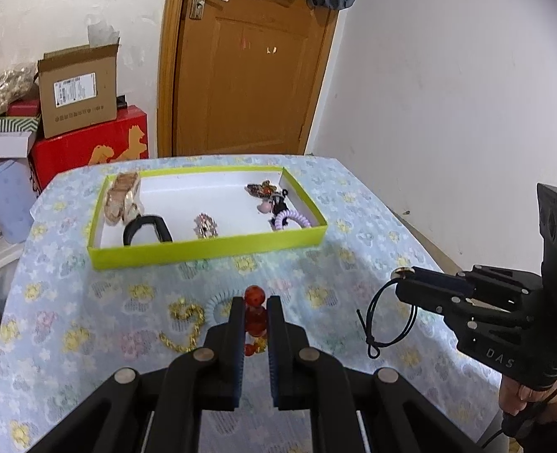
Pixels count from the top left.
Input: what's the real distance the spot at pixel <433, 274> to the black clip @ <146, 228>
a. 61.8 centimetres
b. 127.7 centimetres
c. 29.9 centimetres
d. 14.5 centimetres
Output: c.
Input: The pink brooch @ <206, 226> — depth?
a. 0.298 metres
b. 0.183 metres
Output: a.
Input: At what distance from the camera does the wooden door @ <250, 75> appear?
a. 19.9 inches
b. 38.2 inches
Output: b.
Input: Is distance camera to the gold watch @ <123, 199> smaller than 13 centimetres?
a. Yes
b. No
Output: b.
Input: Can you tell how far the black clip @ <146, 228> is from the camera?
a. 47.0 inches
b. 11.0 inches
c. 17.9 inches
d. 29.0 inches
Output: b.
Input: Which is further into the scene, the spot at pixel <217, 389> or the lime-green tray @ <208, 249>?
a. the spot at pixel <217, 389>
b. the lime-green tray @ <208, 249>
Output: b.
